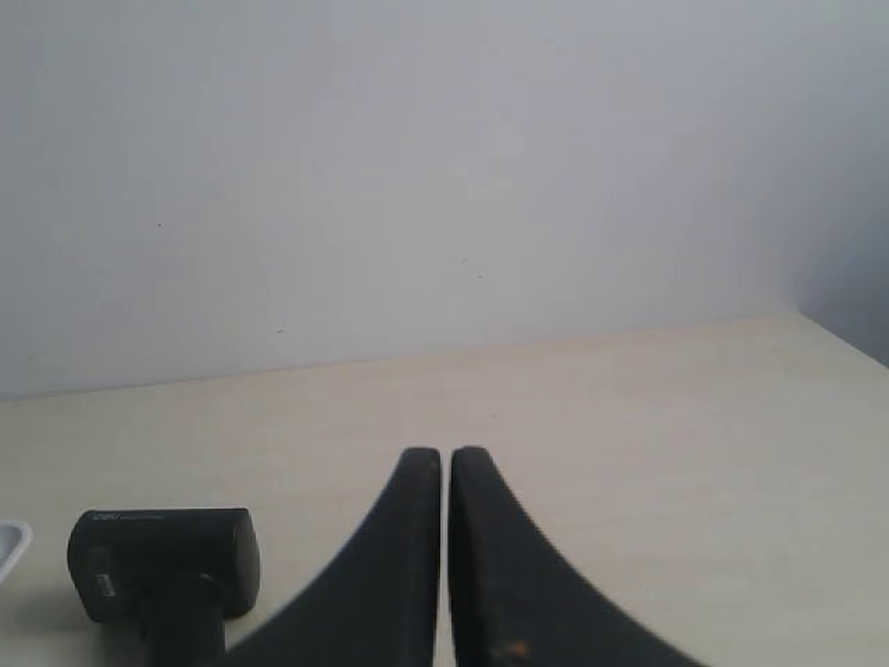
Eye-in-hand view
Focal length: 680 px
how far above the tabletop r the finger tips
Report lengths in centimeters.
About 22.6 centimeters.
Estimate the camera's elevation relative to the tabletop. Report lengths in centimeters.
About 30.1 centimeters.
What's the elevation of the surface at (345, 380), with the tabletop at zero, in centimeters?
About 0.0 centimeters.
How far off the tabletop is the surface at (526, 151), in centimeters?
About 20.2 centimeters.
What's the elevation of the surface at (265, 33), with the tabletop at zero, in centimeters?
About 32.1 centimeters.
